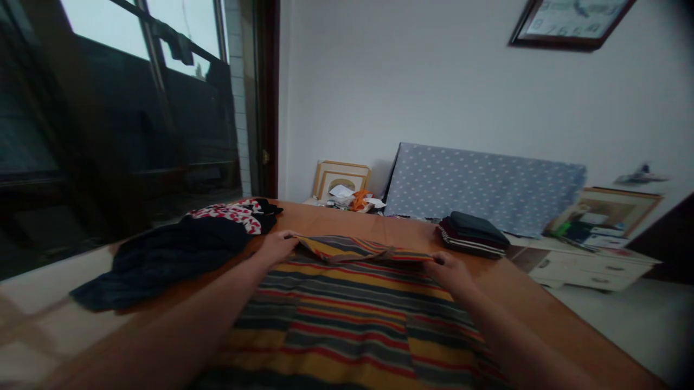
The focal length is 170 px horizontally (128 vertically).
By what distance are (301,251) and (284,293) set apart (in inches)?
6.36

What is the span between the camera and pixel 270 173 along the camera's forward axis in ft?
4.472

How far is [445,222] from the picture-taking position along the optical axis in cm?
69.6

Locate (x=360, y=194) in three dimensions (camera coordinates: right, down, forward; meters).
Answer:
(0.100, -0.063, 1.469)

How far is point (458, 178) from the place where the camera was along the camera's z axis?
1291mm

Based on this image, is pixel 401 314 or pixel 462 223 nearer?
pixel 401 314

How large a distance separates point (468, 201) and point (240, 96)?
6.362 ft

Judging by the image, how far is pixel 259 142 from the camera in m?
1.234

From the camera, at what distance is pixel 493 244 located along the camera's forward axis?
601 mm

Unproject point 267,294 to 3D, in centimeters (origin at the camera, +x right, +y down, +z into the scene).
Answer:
(-17.0, 26.3, 36.3)

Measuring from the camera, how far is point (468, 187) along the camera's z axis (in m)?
1.315

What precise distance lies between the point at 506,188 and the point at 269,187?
6.040 feet

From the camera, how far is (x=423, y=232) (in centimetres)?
78.2

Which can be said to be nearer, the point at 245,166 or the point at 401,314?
the point at 401,314

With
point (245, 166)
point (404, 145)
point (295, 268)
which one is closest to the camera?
point (295, 268)

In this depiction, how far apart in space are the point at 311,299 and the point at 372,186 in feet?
5.358

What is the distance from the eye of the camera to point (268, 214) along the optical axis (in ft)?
2.308

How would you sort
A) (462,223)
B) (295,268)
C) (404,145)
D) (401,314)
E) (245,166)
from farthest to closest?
(245,166)
(404,145)
(462,223)
(295,268)
(401,314)

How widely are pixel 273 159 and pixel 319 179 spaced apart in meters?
0.458

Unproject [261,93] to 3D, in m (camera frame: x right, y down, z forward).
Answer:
(-0.553, -0.897, 1.095)

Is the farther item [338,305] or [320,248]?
[320,248]

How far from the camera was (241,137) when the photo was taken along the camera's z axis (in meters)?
1.295

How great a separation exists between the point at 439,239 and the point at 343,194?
96.2 cm
